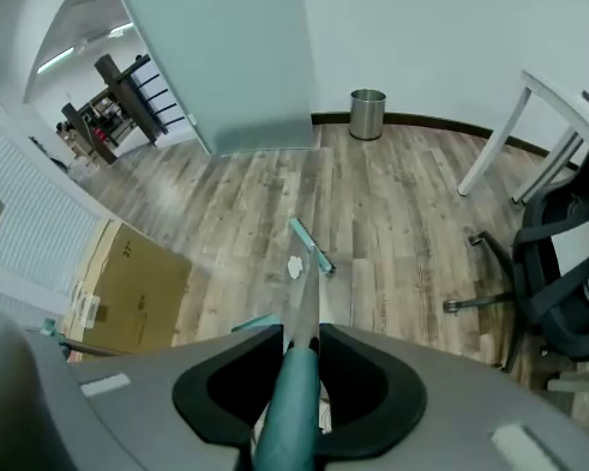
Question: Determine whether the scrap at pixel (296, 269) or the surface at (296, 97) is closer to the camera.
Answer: The scrap at pixel (296, 269).

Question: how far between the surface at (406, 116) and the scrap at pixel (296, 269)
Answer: 142.8cm.

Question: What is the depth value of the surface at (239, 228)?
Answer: 98.2cm.

